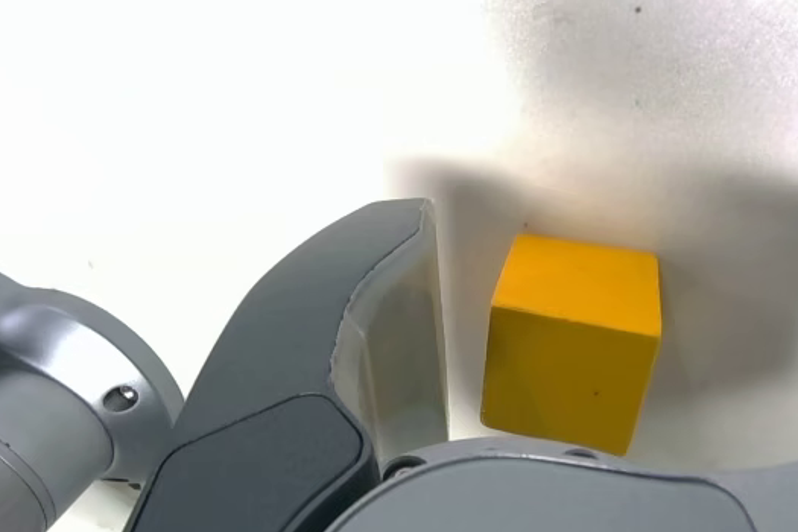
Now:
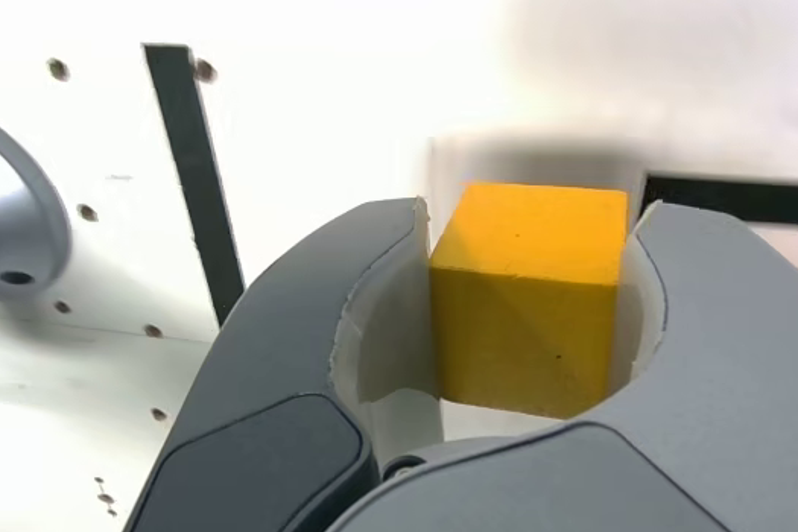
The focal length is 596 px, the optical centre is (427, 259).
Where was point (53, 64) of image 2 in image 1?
hidden
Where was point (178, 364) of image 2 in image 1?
out of view
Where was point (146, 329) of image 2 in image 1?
hidden
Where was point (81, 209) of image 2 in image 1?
hidden
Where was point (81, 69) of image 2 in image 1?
hidden
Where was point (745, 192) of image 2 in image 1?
out of view
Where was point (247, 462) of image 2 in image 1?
on the gripper
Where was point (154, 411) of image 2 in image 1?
out of view
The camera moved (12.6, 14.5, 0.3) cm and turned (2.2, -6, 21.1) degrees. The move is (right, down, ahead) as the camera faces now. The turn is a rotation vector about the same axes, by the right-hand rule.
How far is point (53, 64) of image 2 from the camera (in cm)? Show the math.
In image 1: hidden, so can't triangulate
Depth: about 23.6 cm
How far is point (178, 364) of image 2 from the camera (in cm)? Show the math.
In image 1: out of view, so can't triangulate
Depth: about 31.9 cm
